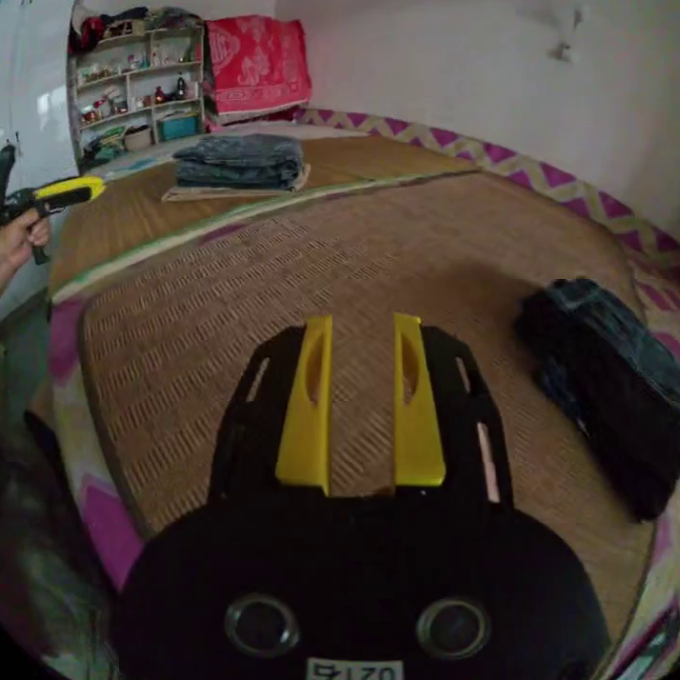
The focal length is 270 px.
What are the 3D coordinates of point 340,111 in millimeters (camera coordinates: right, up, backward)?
(-49, 2205, -2064)

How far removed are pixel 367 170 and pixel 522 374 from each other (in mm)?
1077

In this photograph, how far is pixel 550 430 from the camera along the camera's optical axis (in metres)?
0.299

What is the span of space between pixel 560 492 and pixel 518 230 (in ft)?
2.854

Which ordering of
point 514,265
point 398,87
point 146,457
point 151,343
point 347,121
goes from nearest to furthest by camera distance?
point 146,457 < point 151,343 < point 514,265 < point 398,87 < point 347,121

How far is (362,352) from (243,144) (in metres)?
0.838

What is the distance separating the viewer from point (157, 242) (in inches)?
22.48

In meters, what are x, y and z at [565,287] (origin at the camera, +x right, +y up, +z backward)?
(0.405, 0.089, -0.376)

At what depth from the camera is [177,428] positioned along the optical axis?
0.987ft

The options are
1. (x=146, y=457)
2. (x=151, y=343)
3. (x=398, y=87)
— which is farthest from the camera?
(x=398, y=87)

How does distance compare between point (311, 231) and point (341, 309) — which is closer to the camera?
point (341, 309)

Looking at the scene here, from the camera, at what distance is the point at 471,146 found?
1501 mm

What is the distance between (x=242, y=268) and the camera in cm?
51.7

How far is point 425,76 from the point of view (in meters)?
1.388

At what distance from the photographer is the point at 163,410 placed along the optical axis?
313mm

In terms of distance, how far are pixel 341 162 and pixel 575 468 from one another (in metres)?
1.373

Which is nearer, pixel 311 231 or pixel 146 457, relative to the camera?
pixel 146 457

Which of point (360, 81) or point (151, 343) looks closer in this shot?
point (151, 343)

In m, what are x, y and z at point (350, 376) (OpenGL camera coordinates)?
(0.013, -0.049, -0.363)

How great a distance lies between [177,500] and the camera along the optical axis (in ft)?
0.803

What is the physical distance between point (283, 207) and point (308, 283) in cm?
37.4

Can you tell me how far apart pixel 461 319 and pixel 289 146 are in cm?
75.7

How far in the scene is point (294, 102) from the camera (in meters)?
2.142
